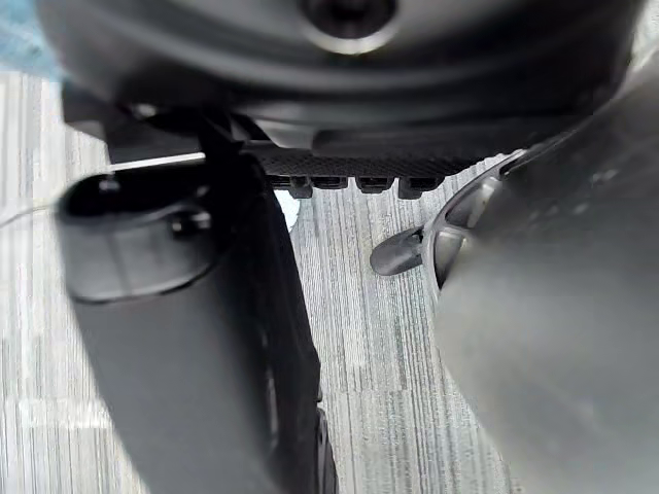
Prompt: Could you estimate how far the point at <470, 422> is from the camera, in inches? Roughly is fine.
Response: 21

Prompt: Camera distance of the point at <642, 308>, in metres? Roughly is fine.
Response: 0.10

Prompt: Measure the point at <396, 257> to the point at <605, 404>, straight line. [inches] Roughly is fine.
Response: 17

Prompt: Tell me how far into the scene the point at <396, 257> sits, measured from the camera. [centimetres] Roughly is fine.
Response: 55

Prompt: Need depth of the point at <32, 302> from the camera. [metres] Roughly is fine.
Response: 0.74

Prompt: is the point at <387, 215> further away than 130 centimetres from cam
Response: No.

